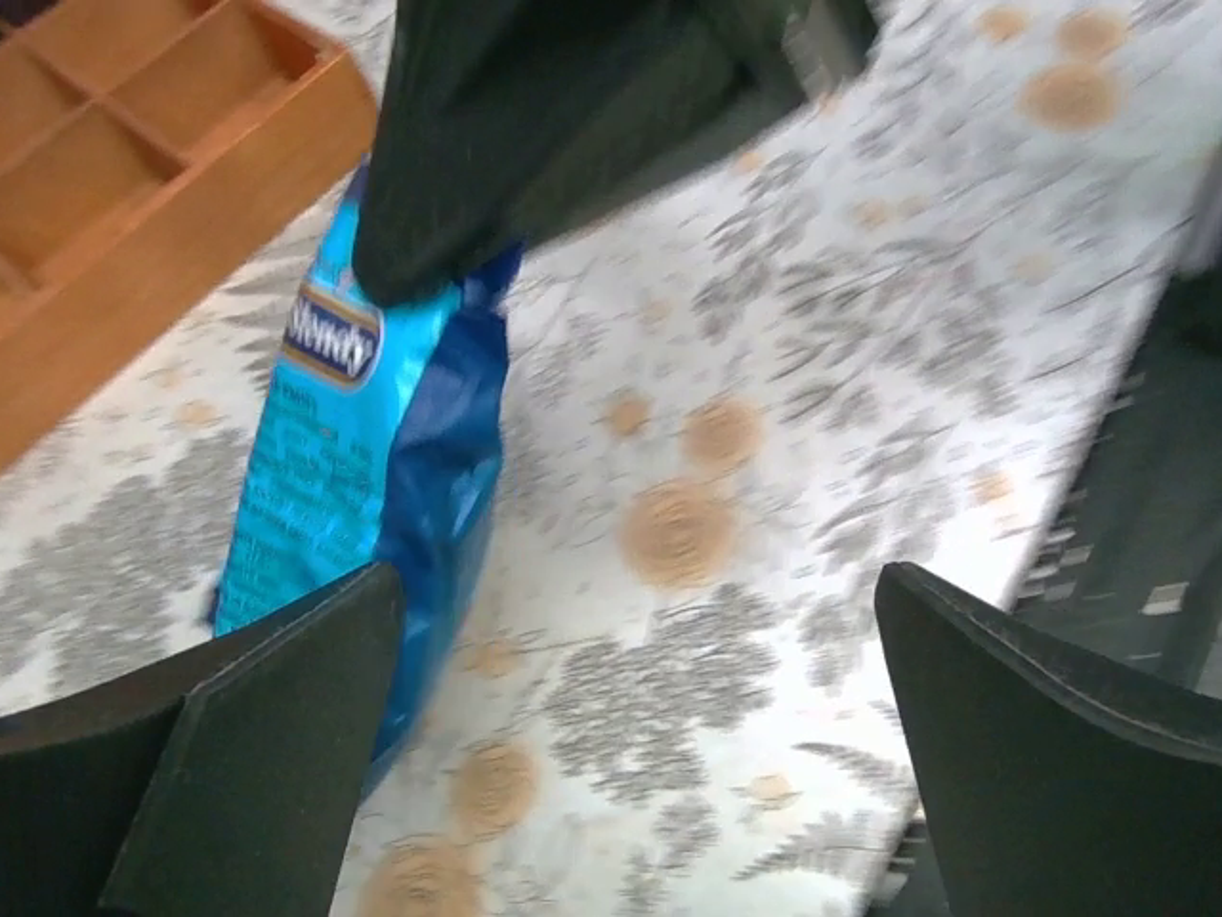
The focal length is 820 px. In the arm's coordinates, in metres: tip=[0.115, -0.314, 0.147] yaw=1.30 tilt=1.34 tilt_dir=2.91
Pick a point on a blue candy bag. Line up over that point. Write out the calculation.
Blue candy bag: pixel (373, 469)
Where the gripper would land: (701, 708)
Error right in the image ≈ -0.048 m
Error up in the image ≈ 0.018 m
Image right, in the arm's axes = (cos(yaw), sin(yaw)) = (cos(1.30), sin(1.30)) = (0.267, 0.964)
Image up, in the arm's axes = (-sin(yaw), cos(yaw)) = (-0.964, 0.267)
Move = error right * image right + error up * image up = -0.048 * (0.267, 0.964) + 0.018 * (-0.964, 0.267) = (-0.030, -0.041) m
New position = tip + move = (0.115, -0.314) + (-0.030, -0.041) = (0.085, -0.355) m
Length of the move = sqrt((-0.030)^2 + (-0.041)^2) = 0.051 m
Already lined up (within 0.02 m)? 0.051 >= 0.02, so no
